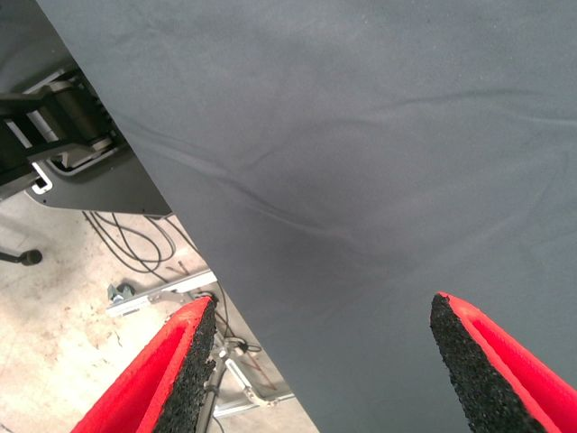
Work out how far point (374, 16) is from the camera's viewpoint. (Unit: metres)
0.226 metres
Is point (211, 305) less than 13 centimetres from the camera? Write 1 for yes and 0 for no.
1
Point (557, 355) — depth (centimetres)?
35.1 centimetres
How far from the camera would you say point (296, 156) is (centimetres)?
27.2 centimetres
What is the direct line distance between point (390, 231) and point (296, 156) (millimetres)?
104 millimetres
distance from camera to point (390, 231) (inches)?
11.7 inches
